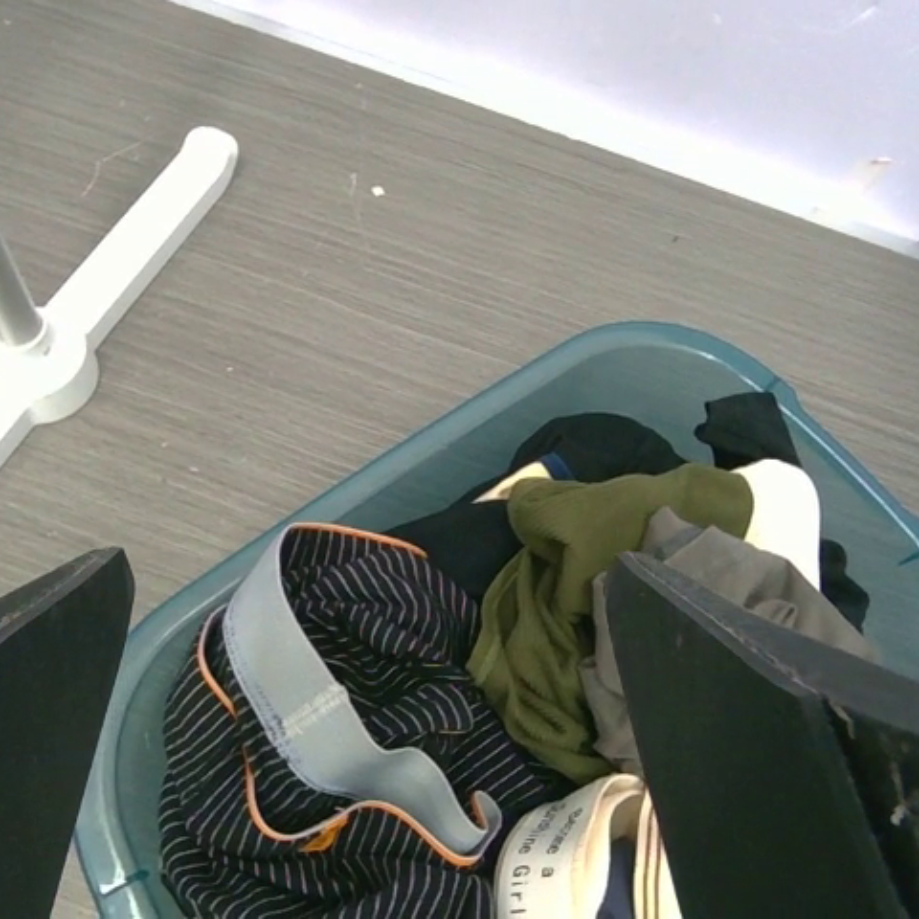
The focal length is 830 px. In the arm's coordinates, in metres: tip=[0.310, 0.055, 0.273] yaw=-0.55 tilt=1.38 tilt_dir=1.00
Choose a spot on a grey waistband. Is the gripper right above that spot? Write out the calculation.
Grey waistband: pixel (345, 766)
Going straight down, the gripper lands at: (315, 733)
Offset right in the image ≈ 0.010 m
Offset up in the image ≈ -0.009 m
Image right, in the arm's axes = (cos(yaw), sin(yaw)) = (cos(-0.55), sin(-0.55)) = (0.853, -0.523)
Image up, in the arm's axes = (-sin(yaw), cos(yaw)) = (0.523, 0.853)
Move = offset right · image right + offset up · image up = 0.010 · (0.853, -0.523) + (-0.009) · (0.523, 0.853) = (0.004, -0.013) m
Goal = tip + move = (0.310, 0.055) + (0.004, -0.013) = (0.314, 0.042) m
Length of the move = √(0.004² + (-0.013)²) = 0.014 m
Lined up (within 0.02 m)? 0.014 < 0.02, so yes
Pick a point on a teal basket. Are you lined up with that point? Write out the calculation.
Teal basket: pixel (644, 372)
Going straight down, the gripper lands at: (315, 733)
Offset right in the image ≈ 0.157 m
Offset up in the image ≈ 0.183 m
Image right, in the arm's axes = (cos(yaw), sin(yaw)) = (cos(-0.55), sin(-0.55)) = (0.853, -0.523)
Image up, in the arm's axes = (-sin(yaw), cos(yaw)) = (0.523, 0.853)
Move = offset right · image right + offset up · image up = 0.157 · (0.853, -0.523) + 0.183 · (0.523, 0.853) = (0.230, 0.074) m
Goal = tip + move = (0.310, 0.055) + (0.230, 0.074) = (0.540, 0.129) m
Length of the move = √(0.230² + 0.074²) = 0.242 m
Lined up (within 0.02 m)? 0.242 ≥ 0.02, so no
